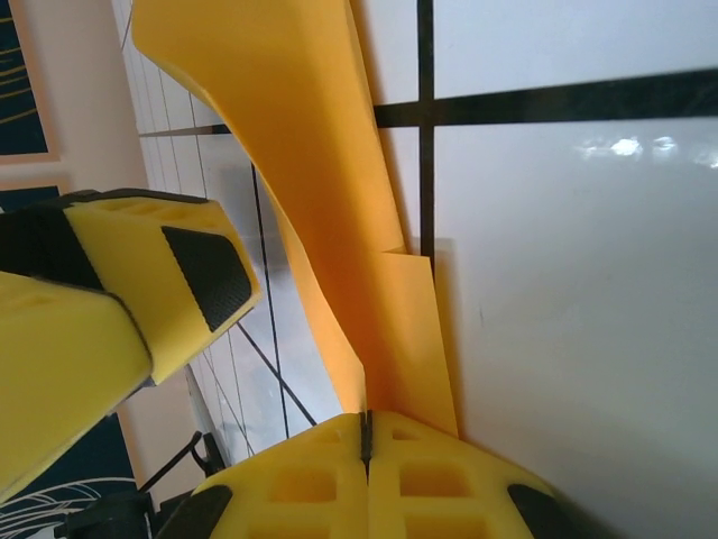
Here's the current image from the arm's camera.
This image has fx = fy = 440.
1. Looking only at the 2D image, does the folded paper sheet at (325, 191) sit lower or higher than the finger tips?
Higher.
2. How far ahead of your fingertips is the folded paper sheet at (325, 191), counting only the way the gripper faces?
~1.8 cm.
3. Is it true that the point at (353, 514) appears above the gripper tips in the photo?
No.
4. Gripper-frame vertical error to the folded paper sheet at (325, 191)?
Up 4.8 cm.
